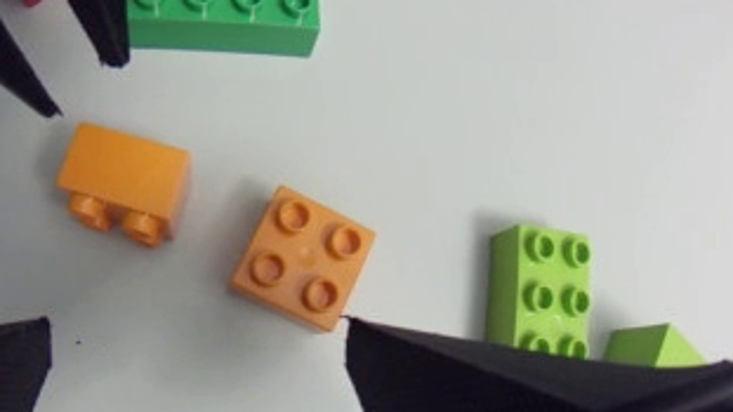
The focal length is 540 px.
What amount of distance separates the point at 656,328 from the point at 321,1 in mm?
173

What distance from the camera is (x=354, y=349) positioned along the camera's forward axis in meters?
0.115

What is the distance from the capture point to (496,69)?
0.208 metres

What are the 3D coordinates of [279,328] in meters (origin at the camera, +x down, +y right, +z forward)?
(0.037, -0.025, 0.158)

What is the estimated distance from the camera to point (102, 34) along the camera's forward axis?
99 millimetres

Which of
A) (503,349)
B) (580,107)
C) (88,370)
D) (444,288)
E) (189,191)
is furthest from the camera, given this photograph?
(580,107)

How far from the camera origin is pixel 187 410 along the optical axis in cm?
14.4

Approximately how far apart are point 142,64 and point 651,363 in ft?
0.673

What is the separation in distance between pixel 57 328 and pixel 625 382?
14.7 centimetres

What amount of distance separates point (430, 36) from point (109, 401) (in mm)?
172

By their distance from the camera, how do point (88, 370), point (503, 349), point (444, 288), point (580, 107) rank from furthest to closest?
1. point (580, 107)
2. point (444, 288)
3. point (88, 370)
4. point (503, 349)

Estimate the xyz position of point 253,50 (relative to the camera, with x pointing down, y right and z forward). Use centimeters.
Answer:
(-5.4, -3.7, 17.7)

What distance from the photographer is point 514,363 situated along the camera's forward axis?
0.250 ft

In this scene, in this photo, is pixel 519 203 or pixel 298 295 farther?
pixel 519 203

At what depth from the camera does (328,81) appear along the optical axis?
18.4 cm

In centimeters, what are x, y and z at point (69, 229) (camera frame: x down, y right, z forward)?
(0.8, -9.0, 14.6)

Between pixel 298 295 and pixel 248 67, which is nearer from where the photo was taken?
pixel 298 295

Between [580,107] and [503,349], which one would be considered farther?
[580,107]

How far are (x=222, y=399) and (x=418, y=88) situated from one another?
0.412 feet

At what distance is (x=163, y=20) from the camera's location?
15.3 centimetres

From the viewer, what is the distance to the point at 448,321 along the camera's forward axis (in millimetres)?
175

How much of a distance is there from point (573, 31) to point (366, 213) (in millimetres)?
140

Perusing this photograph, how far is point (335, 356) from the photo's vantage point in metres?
0.161
